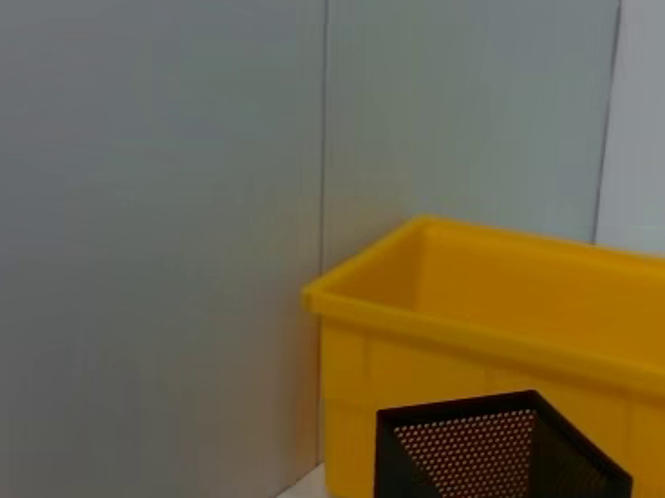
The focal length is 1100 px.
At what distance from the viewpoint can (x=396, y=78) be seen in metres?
0.596

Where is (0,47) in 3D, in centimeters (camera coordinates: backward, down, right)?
(-36.5, -6.8, -11.1)

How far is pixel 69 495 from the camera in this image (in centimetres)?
44.1

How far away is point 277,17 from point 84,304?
0.161 metres

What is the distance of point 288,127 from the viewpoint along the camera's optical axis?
51.9 centimetres

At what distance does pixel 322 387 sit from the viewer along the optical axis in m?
0.553

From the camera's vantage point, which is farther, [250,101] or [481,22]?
[481,22]

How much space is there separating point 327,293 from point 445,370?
0.225 feet

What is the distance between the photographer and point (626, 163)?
89.4 centimetres

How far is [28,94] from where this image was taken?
0.379 meters

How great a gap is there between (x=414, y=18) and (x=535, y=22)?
16.7 cm

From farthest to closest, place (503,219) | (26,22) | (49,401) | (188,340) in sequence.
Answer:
1. (503,219)
2. (188,340)
3. (49,401)
4. (26,22)

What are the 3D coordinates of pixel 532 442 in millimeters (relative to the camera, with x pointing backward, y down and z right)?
(-468, 81, 83)

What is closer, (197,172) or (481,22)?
(197,172)

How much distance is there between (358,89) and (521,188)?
248mm

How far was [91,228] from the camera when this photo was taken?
0.419 metres

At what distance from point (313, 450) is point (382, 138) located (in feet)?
0.575

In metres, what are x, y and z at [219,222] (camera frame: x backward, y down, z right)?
(-0.489, -0.012, -0.050)

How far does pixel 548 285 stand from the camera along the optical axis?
60.8cm

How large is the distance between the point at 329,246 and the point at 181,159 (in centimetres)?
13.7

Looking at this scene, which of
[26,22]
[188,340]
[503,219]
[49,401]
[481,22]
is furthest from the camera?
[503,219]

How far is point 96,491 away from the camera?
45.5cm

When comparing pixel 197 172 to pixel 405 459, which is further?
pixel 197 172
